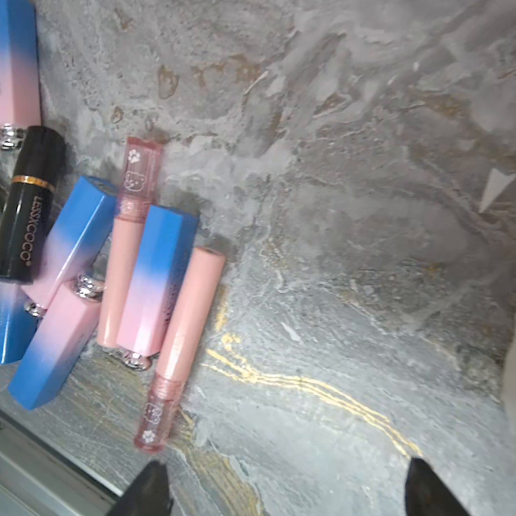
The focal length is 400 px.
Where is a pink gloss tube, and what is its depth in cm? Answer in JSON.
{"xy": [203, 273], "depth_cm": 19.3}
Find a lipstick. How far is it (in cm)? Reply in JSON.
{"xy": [144, 152], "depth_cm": 20.2}
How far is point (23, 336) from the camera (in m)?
0.223
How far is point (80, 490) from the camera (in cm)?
23.4
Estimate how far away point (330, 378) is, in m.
0.193
